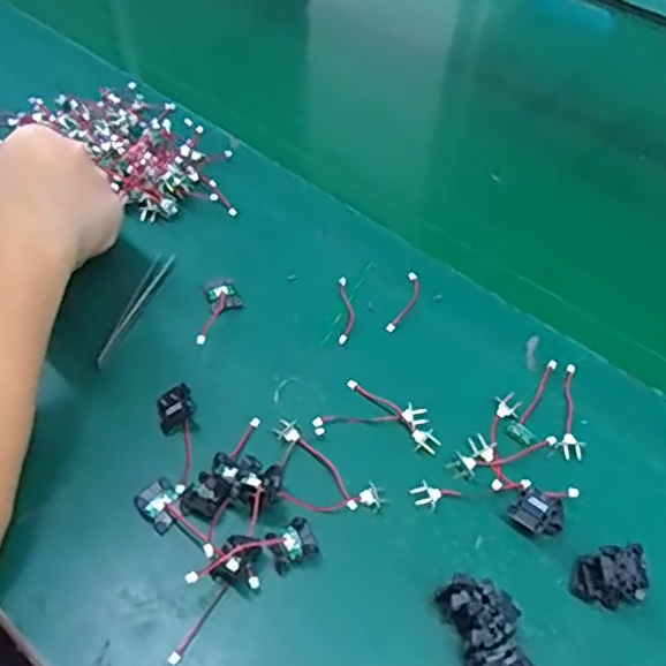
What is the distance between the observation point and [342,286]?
483mm

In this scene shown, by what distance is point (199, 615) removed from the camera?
0.339m

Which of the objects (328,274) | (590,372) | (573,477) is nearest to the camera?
(573,477)

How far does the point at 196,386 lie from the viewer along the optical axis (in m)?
0.427

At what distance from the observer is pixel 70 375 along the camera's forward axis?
434 millimetres

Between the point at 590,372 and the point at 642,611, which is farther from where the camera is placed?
the point at 590,372

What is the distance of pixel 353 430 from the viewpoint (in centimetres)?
40.9

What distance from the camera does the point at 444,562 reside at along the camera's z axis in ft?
1.187

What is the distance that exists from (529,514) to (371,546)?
0.085m

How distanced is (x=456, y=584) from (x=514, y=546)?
54 mm

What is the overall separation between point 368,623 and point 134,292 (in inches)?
10.26

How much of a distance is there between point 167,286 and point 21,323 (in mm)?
140

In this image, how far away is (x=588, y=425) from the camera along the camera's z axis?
0.418 metres

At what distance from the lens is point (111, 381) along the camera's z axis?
432 millimetres

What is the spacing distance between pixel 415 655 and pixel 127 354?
0.810ft

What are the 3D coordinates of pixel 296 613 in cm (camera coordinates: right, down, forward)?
(-1.8, 13.8, 34.2)

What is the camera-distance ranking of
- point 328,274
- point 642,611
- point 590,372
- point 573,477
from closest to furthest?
point 642,611, point 573,477, point 590,372, point 328,274

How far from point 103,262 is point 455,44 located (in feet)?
7.662

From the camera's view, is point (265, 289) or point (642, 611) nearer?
point (642, 611)

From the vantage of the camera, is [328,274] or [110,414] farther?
[328,274]

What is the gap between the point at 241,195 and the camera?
549 millimetres

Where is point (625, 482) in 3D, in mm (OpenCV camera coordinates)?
(165, 84, 394)

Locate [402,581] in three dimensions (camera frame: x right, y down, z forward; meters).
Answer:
(0.036, 0.127, 0.356)
